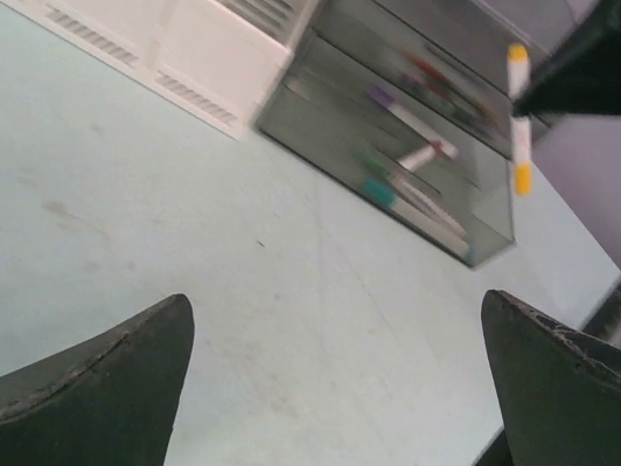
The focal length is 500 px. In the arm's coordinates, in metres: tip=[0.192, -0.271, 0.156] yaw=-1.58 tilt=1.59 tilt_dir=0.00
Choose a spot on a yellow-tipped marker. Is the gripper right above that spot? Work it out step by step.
Yellow-tipped marker: at (518, 61)
Where the gripper would land: (171, 450)
Gap right in the picture ≈ 0.125 m
Gap up in the picture ≈ 0.220 m
Picture right, in the arm's axes = (cos(yaw), sin(yaw)) = (cos(-1.58), sin(-1.58)) = (-0.009, -1.000)
Picture up, in the arm's axes = (-sin(yaw), cos(yaw)) = (1.000, -0.009)
Move = gap right · picture right + gap up · picture up = 0.125 · (-0.009, -1.000) + 0.220 · (1.000, -0.009) = (0.219, -0.127) m
Goal = tip + move = (0.192, -0.271) + (0.219, -0.127) = (0.411, -0.398) m
Distance to move = √(0.219² + (-0.127)²) = 0.253 m
Lined up (within 0.02 m)? 0.253 ≥ 0.02, so no
